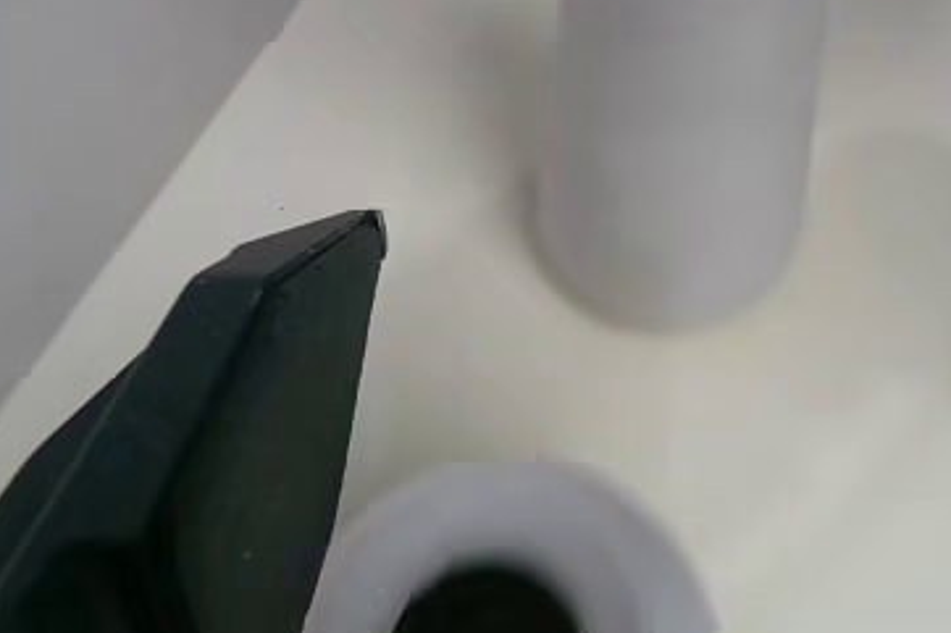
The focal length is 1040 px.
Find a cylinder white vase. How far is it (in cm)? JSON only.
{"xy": [686, 51], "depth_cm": 21.8}
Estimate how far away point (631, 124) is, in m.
0.236
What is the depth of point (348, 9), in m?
0.383
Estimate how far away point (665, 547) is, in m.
0.167
